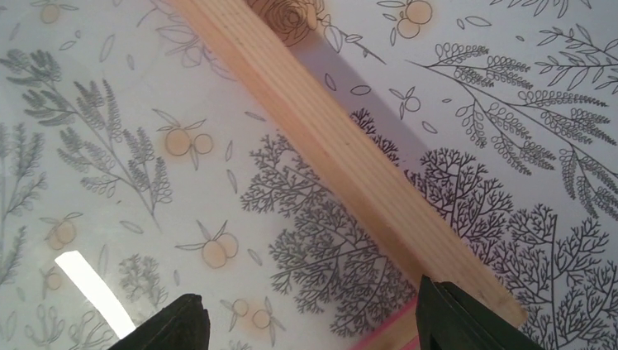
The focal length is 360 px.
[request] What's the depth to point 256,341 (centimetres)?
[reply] 12.9cm
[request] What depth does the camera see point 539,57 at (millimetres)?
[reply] 131mm
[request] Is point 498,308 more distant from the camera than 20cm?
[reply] no
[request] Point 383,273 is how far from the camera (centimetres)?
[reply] 12.7cm
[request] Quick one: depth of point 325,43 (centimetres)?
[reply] 14.2cm
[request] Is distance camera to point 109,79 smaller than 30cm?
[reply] yes
